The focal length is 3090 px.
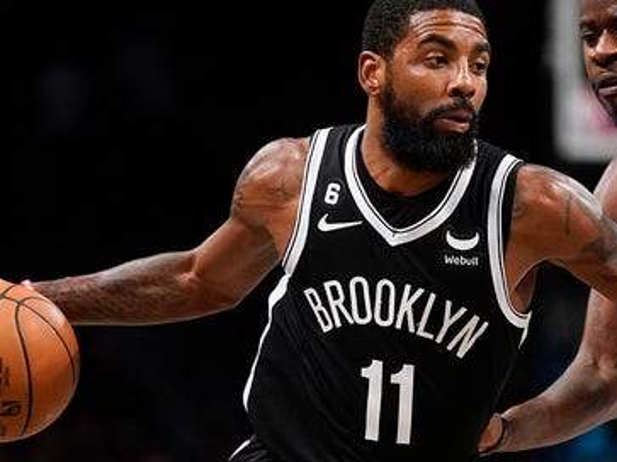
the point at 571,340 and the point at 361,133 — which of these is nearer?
the point at 361,133

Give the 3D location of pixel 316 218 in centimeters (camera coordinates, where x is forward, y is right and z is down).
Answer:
(799, 2, -3)

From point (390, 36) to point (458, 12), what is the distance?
0.21 meters

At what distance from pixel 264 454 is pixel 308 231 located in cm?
61

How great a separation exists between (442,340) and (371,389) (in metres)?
0.22

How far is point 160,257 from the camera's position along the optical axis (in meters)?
8.84

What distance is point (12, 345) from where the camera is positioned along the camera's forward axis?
8169mm

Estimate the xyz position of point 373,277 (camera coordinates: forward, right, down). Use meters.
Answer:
(7.81, 0.16, 0.12)

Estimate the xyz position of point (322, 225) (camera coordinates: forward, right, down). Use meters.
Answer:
(7.96, 0.04, -0.02)

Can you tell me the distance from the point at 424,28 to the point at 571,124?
26.7 ft

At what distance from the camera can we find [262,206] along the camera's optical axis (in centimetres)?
824

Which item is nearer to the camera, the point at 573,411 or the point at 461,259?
the point at 461,259

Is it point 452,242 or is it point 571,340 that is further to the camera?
point 571,340

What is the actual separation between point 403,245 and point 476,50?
534mm

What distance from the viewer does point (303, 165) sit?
8207 millimetres

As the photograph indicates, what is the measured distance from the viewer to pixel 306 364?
26.3ft

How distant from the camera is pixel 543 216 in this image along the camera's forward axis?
7.75m

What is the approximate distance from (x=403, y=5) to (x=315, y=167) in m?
0.50

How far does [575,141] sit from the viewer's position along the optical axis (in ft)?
52.1

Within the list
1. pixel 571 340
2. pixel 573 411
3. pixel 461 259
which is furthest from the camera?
pixel 571 340

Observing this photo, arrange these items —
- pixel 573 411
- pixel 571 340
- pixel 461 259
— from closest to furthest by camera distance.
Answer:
1. pixel 461 259
2. pixel 573 411
3. pixel 571 340

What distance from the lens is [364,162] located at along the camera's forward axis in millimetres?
8103

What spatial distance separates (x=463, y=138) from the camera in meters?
7.79
